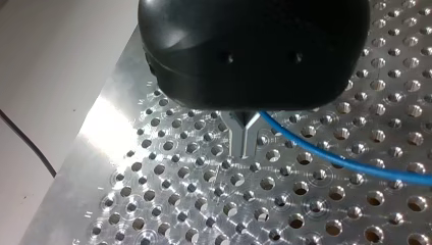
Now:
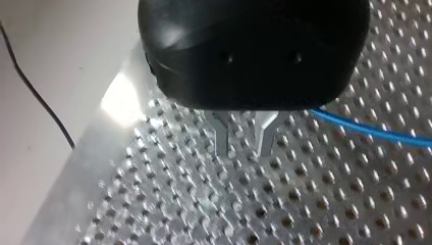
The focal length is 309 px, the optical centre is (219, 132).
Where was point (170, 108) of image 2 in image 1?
[166, 115]
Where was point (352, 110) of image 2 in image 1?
[386, 83]
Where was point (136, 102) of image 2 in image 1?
[124, 116]
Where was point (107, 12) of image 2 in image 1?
[95, 54]
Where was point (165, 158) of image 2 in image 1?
[166, 174]
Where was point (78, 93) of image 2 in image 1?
[72, 137]
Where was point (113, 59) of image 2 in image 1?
hidden
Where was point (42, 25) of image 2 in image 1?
[31, 75]
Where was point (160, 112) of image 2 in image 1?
[154, 122]
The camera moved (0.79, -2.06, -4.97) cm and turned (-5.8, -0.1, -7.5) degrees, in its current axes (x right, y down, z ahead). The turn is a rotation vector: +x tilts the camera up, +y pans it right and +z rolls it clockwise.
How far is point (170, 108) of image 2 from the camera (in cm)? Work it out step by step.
Match in image 1: (166, 115)
Lens distortion: small
Without the rotation = (166, 115) rotated by (5.8, 0.1, 7.5) degrees = (171, 77)
Shift in y = 77 − 108 = -31 px
Pixels from centre = 77 − 132 = -55 px
Depth = (focal length × move down − pixels from centre × move ahead) / shift = (309 × (-2.06) − (-55) × (-4.97)) / (-31) = (-636.54 − 273.35) / (-31) = -909.89 / (-31) = 29.4 cm
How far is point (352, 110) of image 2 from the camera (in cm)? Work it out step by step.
Match in image 1: (386, 83)
Lens distortion: small
Without the rotation = (386, 83) rotated by (5.8, 0.1, 7.5) degrees = (397, 73)
Shift in x = 397 − 352 = 45 px
Pixels from centre = 397 − 219 = 178 px
Depth = (focal length × move right − pixels from centre × move ahead) / shift = (309 × 0.79 − 178 × (-4.97)) / 45 = (244.11 − (-884.66)) / 45 = 1128.77 / 45 = 25.1 cm
